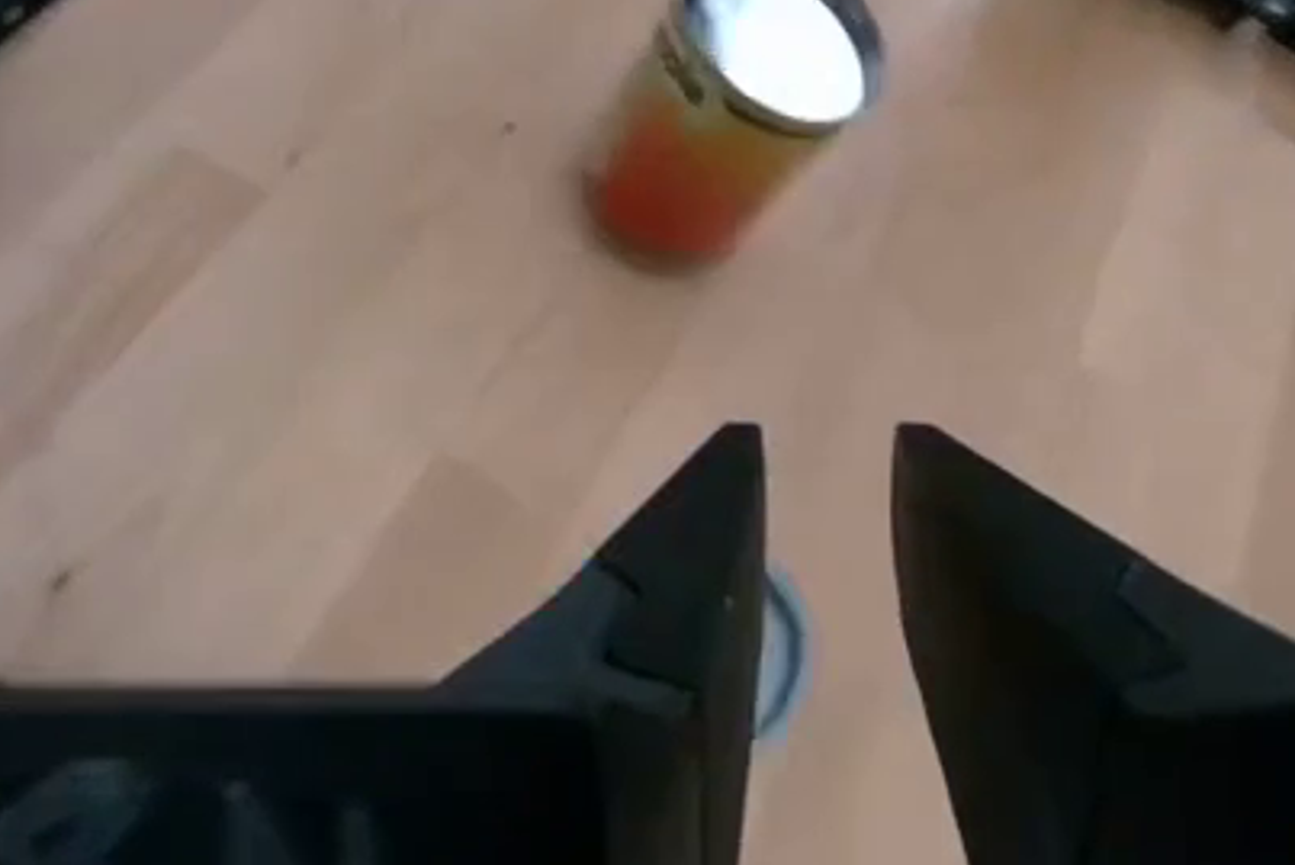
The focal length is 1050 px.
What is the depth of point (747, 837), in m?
0.310
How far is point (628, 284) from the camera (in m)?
0.370
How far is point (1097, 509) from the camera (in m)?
0.396
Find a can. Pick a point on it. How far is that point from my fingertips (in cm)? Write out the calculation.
Where the fingertips would meet: pixel (839, 491), depth ≈ 10.9 cm
Can: pixel (753, 78), depth ≈ 29.9 cm
Ahead = object depth - fingertip depth = 29.9 - 10.9 = 19.0 cm
Right of the fingertips ≈ -0.6 cm
Down from the fingertips ≈ -8.5 cm
Straight-line distance = sqrt(ahead^2 + right^2 + down^2) = sqrt(19.0^2 + (-0.6)^2 + (-8.5)^2) = 20.8 cm
